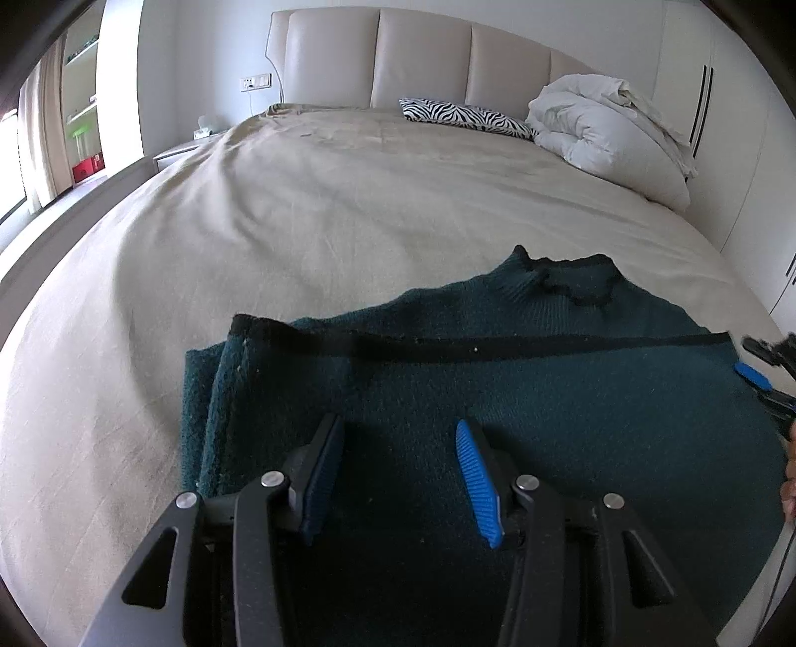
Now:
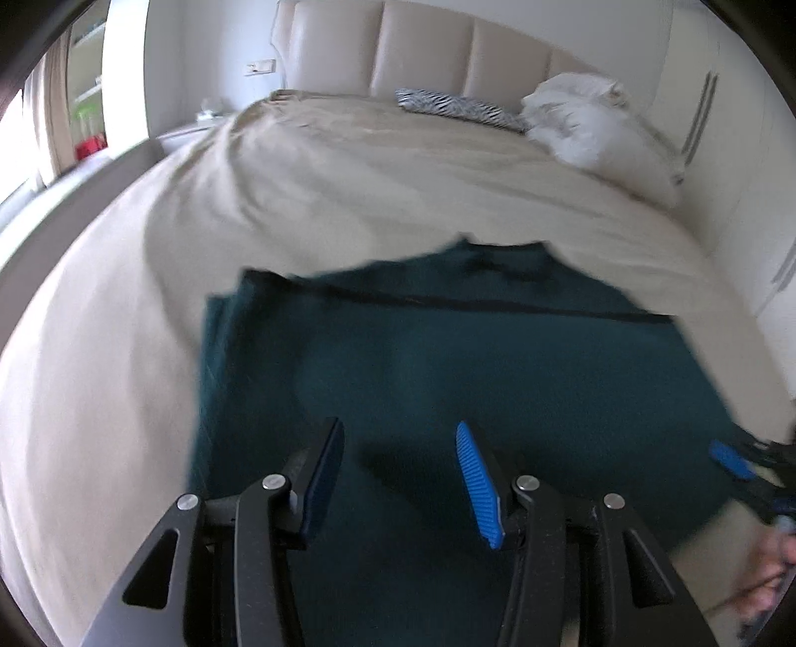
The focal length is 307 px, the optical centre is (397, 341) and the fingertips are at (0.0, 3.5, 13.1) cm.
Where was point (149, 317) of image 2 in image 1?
[114, 370]
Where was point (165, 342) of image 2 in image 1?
[133, 406]
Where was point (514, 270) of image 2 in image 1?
[578, 291]
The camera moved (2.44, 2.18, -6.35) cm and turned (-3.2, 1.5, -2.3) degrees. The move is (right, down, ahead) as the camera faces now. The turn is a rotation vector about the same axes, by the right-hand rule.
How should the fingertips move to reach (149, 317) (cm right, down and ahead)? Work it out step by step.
Same point in image 1: (114, 370)
Lens distortion: too large to triangulate
Estimated depth ≈ 17.8 cm
Right of the camera ≈ -19.0 cm
Down from the camera ≈ -1.8 cm
Offset = (right, down, depth) − fingertips = (-19.0, -1.8, 17.8) − (0.0, 3.5, 13.1) = (-19.0, -5.3, 4.7) cm
If I closed now, would that point be between the fingertips? no
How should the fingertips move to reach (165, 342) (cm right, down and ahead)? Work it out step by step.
Same point in image 1: (133, 406)
Lens distortion: too large to triangulate
Estimated depth ≈ 16.9 cm
Right of the camera ≈ -16.2 cm
Down from the camera ≈ 0.1 cm
Offset = (right, down, depth) − fingertips = (-16.2, 0.1, 16.9) − (0.0, 3.5, 13.1) = (-16.2, -3.4, 3.8) cm
If I closed now, would that point be between the fingertips? no
